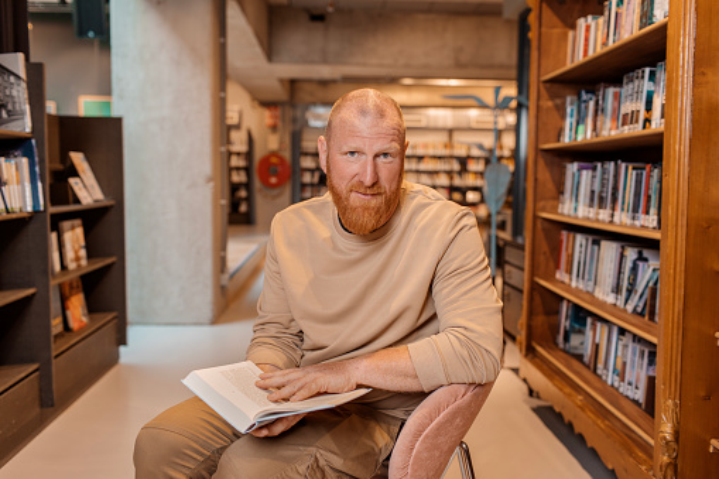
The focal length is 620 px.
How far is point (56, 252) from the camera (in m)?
3.41
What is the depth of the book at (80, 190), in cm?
369.0
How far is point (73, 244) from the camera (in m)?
3.62
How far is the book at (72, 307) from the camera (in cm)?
365.8
